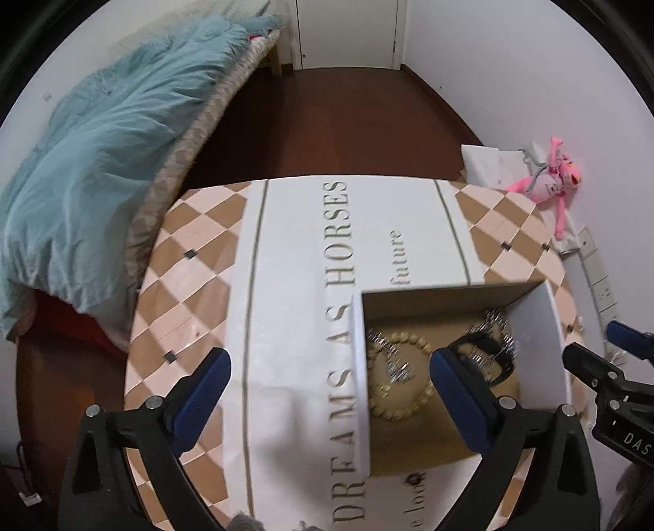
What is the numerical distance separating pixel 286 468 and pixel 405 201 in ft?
1.012

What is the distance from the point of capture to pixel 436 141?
106.7cm

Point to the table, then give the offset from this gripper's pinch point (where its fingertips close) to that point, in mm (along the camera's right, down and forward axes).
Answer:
(184, 253), offset (-170, -64, 129)

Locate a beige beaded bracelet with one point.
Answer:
(392, 414)

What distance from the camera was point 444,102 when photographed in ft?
3.821

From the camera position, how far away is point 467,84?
2.862 ft

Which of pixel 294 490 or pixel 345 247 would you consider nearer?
pixel 294 490

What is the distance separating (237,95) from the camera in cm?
137.6

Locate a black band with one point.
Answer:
[505,370]

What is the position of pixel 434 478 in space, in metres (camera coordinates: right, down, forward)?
(0.094, 0.178, 0.155)

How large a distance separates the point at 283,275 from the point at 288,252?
2.7 cm

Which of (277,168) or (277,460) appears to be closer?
(277,460)

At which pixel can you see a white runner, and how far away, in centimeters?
(302,244), 26.0 centimeters

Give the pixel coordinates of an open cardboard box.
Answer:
(535, 327)

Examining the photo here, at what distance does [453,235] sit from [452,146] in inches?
44.34

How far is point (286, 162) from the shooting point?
38.59 inches

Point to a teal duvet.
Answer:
(102, 142)

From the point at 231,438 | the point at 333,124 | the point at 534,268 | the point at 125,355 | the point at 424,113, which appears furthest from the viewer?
the point at 424,113

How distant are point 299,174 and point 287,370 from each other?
89.5cm

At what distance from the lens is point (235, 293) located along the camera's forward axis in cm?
23.7

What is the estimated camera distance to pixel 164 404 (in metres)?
0.063

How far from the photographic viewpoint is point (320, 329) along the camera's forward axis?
0.221m

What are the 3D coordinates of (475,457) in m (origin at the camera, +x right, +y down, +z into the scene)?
(0.138, 0.169, 0.159)
